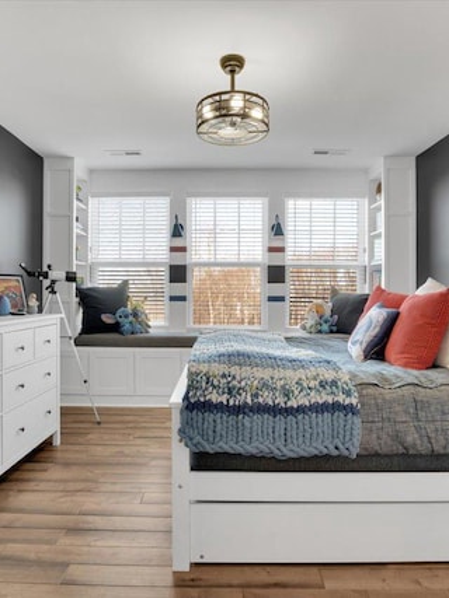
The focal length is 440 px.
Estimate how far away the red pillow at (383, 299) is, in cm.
296.1
